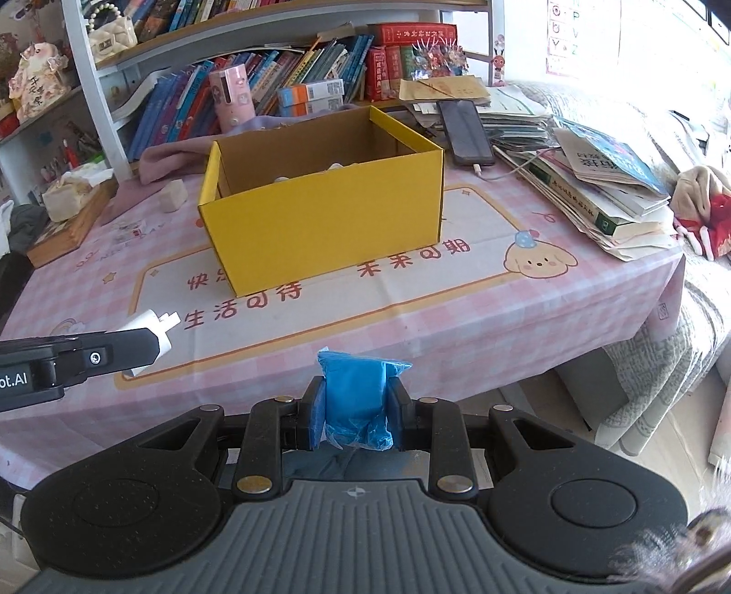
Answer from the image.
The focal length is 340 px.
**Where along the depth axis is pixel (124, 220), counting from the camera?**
0.538 metres

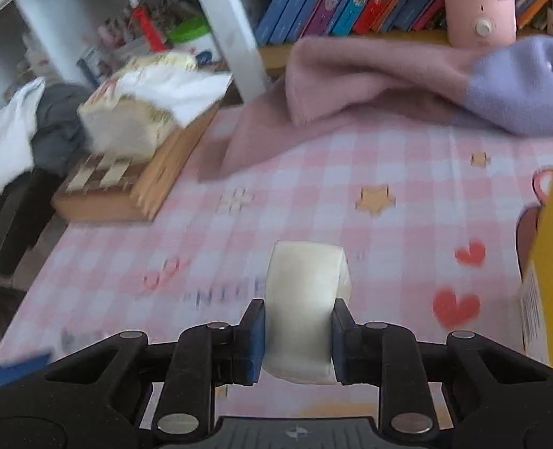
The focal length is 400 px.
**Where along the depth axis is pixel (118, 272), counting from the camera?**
0.381 metres

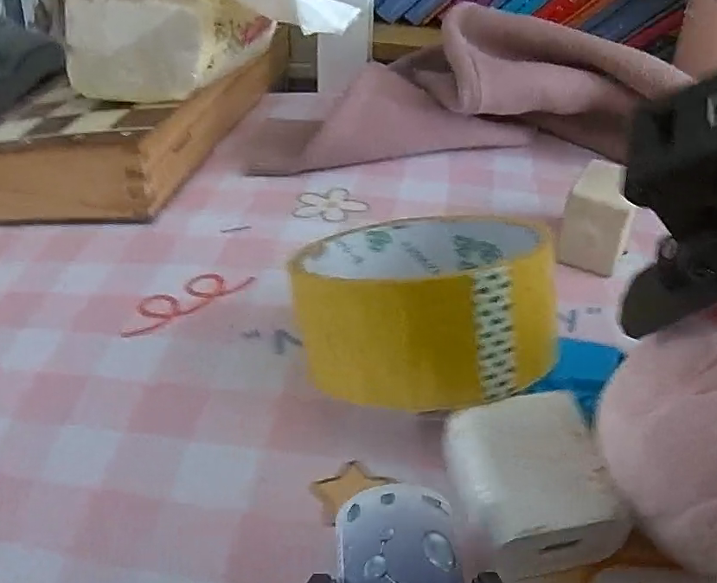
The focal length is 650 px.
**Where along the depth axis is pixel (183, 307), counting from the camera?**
0.276 metres

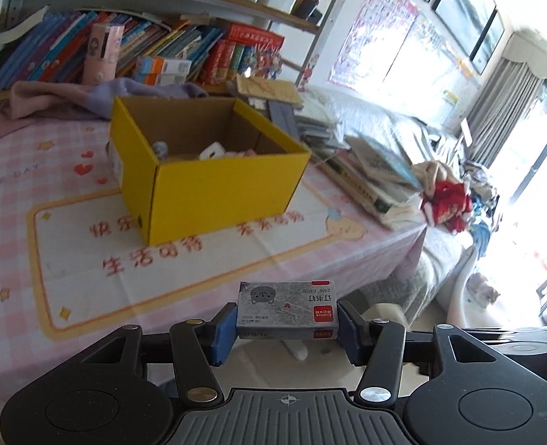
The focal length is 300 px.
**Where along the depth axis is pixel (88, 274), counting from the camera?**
0.278 metres

